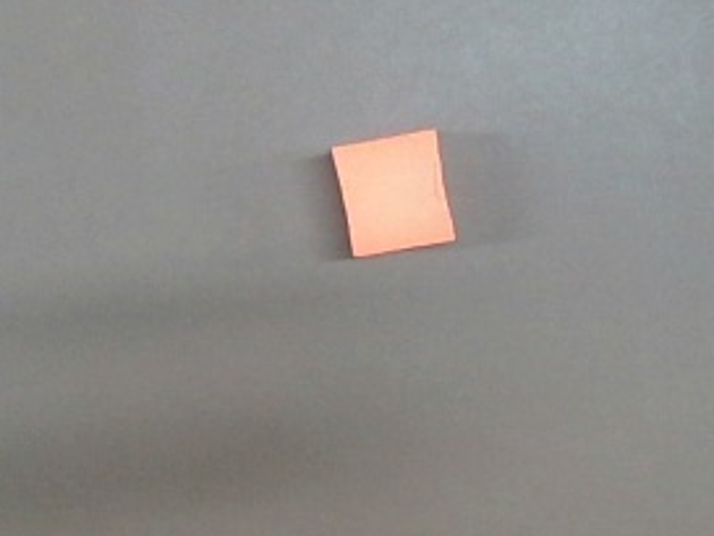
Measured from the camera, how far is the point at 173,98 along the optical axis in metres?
0.618

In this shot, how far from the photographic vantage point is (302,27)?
1.998 ft

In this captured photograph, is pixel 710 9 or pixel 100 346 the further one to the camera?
pixel 100 346

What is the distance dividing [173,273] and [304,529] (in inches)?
7.27

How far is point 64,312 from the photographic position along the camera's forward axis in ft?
2.095

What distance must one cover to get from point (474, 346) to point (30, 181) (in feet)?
0.963

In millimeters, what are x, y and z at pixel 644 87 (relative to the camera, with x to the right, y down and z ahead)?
(171, -107, 603)

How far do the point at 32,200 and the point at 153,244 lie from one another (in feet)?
0.261

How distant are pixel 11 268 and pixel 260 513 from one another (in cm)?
22.2

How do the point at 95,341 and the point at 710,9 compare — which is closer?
the point at 710,9

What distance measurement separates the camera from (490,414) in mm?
633

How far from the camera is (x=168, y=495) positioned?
0.651 m

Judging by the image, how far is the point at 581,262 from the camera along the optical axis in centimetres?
61.8

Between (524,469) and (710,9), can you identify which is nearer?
(710,9)

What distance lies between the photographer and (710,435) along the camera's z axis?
2.059ft

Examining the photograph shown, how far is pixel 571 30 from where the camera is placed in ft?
1.973

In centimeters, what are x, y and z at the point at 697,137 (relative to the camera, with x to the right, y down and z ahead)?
(20.3, -7.8, 60.5)

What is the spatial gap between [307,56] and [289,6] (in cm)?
3.1

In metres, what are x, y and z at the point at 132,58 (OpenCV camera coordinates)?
(-0.136, -0.126, 0.616)

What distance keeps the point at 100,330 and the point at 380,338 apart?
6.95 inches

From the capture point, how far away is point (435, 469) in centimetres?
64.0
